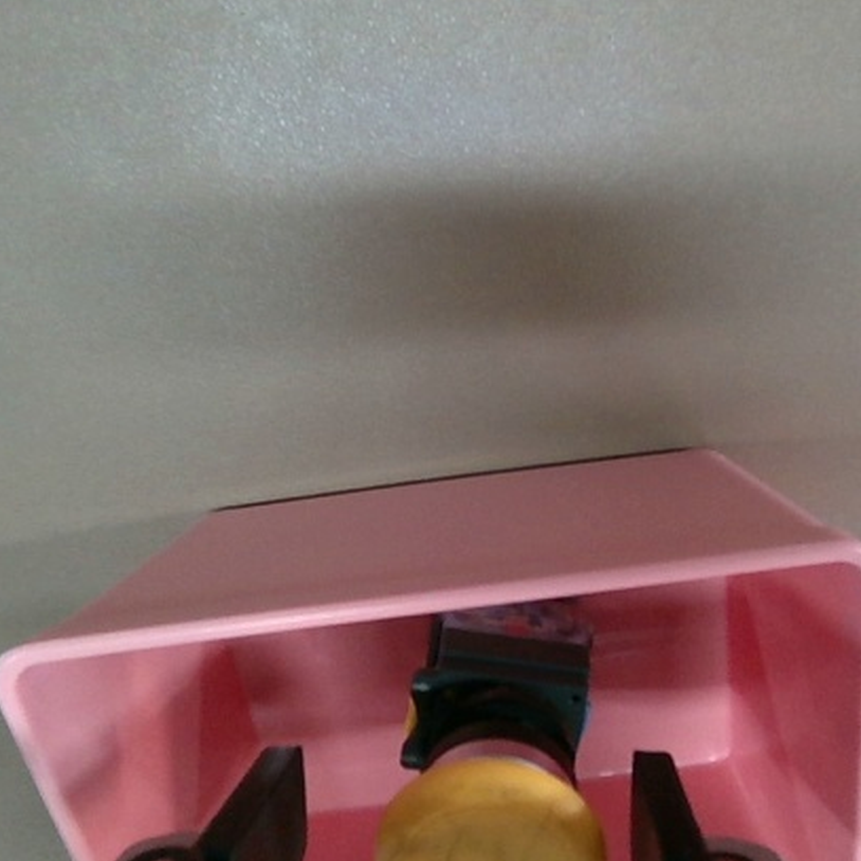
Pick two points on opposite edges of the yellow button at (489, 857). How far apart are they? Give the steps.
True size ≈ 3.7 cm
Edge pixels: (377, 857), (603, 857)
Apparent size = 603 − 377 = 226 px
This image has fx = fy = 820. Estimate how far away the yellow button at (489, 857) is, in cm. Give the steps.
Depth = focal length × true size / apparent size = 820 × 3.7 / 226 = 13.4 cm
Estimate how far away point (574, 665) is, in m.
0.175
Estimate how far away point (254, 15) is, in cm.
15.7
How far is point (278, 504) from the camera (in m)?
0.192
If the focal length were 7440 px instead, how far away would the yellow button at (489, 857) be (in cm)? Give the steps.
Depth = focal length × true size / apparent size = 7440 × 3.7 / 226 = 121.8 cm
